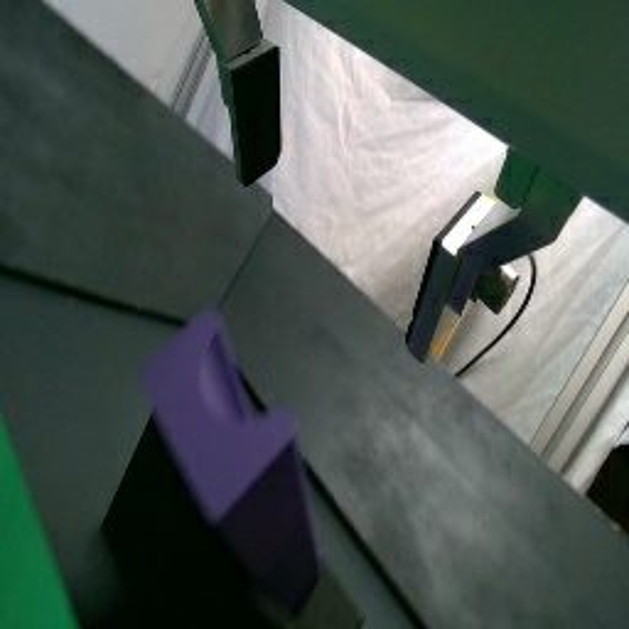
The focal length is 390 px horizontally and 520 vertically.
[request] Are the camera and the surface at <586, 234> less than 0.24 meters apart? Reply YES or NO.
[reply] NO
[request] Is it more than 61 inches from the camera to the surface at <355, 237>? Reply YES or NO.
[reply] NO
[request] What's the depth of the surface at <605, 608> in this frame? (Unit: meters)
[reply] 0.340 meters
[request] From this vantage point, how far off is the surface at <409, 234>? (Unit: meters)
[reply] 0.624 meters
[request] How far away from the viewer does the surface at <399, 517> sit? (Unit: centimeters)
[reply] 37.7 centimeters
